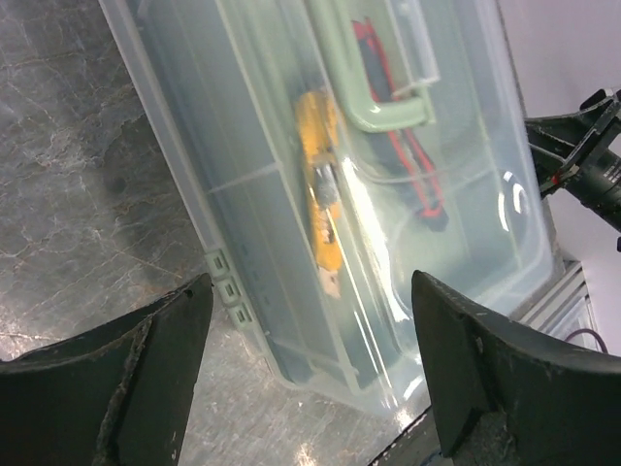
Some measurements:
**Question:** distance from camera to the spot at pixel <60, 118>?
A) 123.8 centimetres B) 252.1 centimetres C) 29.9 centimetres D) 60.8 centimetres
**Answer:** C

**Question:** Distance of the spot at pixel <368, 114> from the lens?
A) 18.8 centimetres B) 4.3 centimetres C) 11.5 centimetres D) 7.0 centimetres
**Answer:** A

**Question:** Give the range difference of the spot at pixel <122, 122> relative to the spot at pixel <531, 334>.
A) 47.4 centimetres B) 23.3 centimetres
**Answer:** B

**Question:** depth of the spot at pixel <577, 81>
A) 59.7 centimetres B) 34.0 centimetres
**Answer:** A

**Question:** Of the two, the spot at pixel <190, 342> and the spot at pixel <289, 443>, which is closest to the camera?
A) the spot at pixel <190, 342> B) the spot at pixel <289, 443>
**Answer:** A

